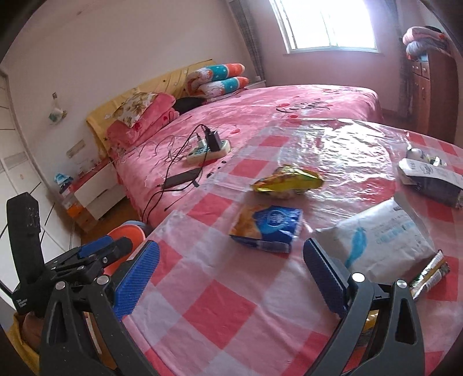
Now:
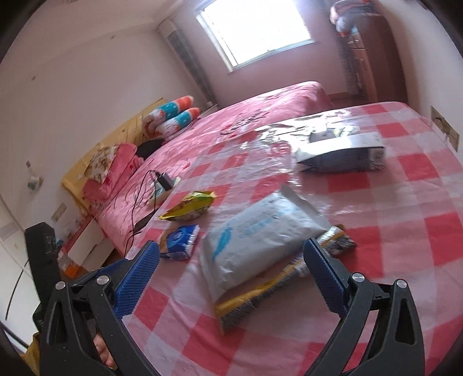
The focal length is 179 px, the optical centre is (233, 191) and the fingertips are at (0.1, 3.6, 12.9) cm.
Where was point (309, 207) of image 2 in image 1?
[422, 226]
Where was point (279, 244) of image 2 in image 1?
[411, 258]
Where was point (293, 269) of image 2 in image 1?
[422, 285]
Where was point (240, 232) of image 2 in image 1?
[377, 236]
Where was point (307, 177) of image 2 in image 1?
[410, 192]
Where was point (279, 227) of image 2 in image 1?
[410, 240]
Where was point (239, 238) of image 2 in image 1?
[376, 243]
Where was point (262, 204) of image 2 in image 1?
[388, 209]
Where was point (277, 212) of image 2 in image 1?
[404, 222]
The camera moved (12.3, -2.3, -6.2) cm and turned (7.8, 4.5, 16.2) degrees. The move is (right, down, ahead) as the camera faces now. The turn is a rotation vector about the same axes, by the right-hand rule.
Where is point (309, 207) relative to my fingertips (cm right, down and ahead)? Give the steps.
Same point in image 1: (422, 226)
Lens distortion: too large to triangulate
Depth by eye ≈ 18.7 cm
Right of the camera ≈ 8.6 cm
Down from the camera ≈ 1.8 cm
Offset = (right, down, depth) − fingertips = (8.6, 1.8, 18.7) − (0.1, 3.6, 12.9) = (8.5, -1.8, 5.8) cm
Between the fingers? no
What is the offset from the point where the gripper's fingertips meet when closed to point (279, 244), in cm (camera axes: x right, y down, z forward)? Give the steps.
Same point in image 1: (411, 258)
Lens distortion: too large to triangulate
Depth by eye ≈ 15.7 cm
Right of the camera ≈ 4.3 cm
Down from the camera ≈ 4.9 cm
Offset = (right, down, depth) − fingertips = (4.3, 4.9, 15.7) − (0.1, 3.6, 12.9) = (4.2, 1.3, 2.8) cm
Between the fingers? no
